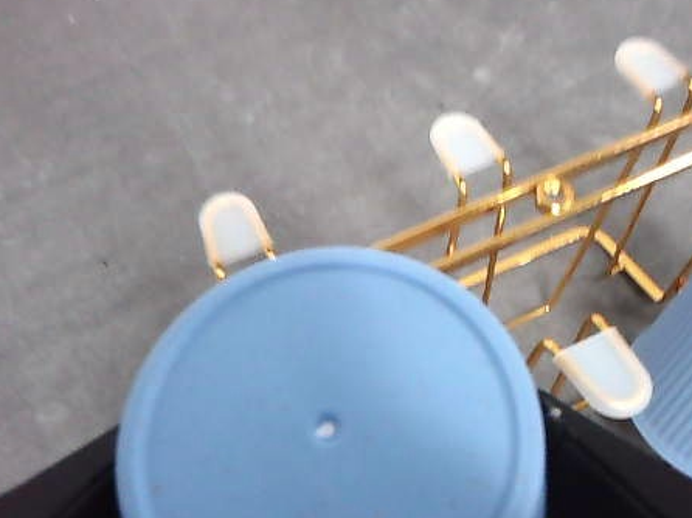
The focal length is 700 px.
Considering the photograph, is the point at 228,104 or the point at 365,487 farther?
the point at 228,104

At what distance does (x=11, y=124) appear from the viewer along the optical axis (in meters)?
0.467

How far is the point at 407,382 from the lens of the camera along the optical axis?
95 millimetres

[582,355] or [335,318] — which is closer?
[335,318]

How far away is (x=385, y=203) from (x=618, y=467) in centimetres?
32.4

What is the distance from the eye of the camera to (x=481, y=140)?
24.6 cm

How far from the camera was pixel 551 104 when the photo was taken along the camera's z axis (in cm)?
45.3

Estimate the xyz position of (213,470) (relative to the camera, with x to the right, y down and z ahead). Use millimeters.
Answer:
(-17, 27, 91)

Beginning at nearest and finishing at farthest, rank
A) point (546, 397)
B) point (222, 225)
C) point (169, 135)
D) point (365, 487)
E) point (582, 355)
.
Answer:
1. point (365, 487)
2. point (546, 397)
3. point (582, 355)
4. point (222, 225)
5. point (169, 135)

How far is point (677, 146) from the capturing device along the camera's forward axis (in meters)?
0.427

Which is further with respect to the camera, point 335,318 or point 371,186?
point 371,186

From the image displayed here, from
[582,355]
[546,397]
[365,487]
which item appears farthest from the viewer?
[582,355]

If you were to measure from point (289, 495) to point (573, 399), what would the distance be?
232 millimetres

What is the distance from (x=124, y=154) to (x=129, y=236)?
0.212 feet

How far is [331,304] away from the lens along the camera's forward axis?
3.98 inches

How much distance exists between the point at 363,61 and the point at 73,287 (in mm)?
240

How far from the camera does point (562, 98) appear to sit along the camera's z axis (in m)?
0.455

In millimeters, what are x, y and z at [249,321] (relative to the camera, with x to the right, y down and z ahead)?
(-14, 9, 101)

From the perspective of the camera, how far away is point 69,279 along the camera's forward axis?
0.399m

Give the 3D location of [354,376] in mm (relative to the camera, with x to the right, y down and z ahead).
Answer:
(1, 16, 96)

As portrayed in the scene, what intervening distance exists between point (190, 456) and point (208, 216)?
15.4cm

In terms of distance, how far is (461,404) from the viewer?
0.094 metres

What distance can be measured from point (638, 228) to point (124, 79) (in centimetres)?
34.4
